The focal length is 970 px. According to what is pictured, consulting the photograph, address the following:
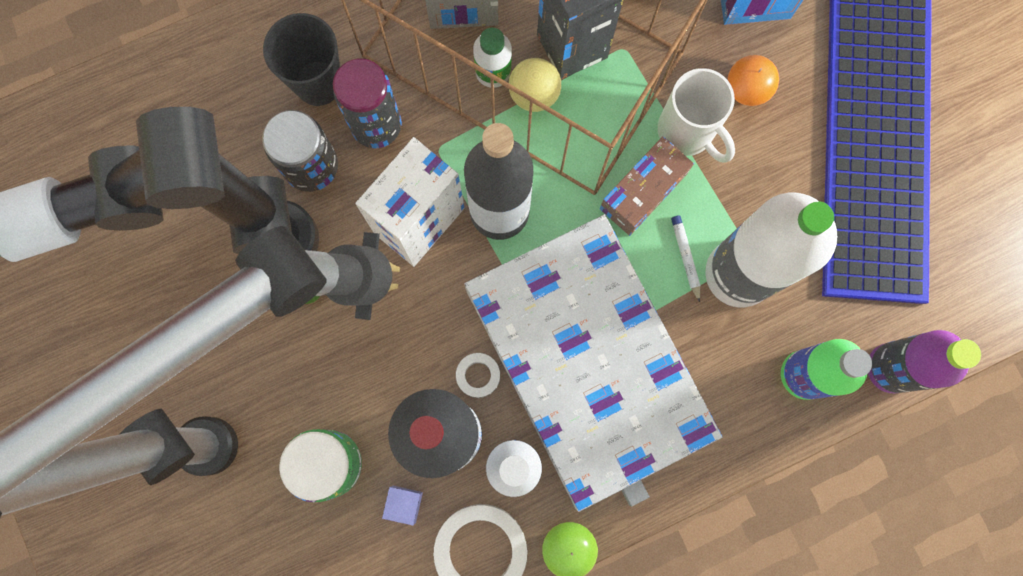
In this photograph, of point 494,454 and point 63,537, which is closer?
point 494,454

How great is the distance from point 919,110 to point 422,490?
79.2 centimetres

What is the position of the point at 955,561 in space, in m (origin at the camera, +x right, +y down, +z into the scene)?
(0.839, 0.517, 1.837)

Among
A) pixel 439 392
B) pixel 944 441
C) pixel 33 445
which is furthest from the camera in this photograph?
pixel 944 441

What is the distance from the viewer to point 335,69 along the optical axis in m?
1.173

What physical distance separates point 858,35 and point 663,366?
51.3cm

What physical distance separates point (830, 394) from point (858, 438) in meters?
0.855

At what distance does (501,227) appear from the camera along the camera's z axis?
1.164m

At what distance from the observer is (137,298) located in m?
1.220

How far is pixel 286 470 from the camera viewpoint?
1090 millimetres

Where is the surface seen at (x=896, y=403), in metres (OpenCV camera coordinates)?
(0.478, 0.143, 1.205)

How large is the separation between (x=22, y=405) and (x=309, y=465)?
395 mm

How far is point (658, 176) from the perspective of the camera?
3.919ft

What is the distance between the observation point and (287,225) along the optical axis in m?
1.093

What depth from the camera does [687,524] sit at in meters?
1.845

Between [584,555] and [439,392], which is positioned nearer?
[439,392]

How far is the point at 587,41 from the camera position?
46.32 inches

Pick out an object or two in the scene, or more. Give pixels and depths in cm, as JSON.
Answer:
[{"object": "box", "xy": [646, 186], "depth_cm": 119.2}]
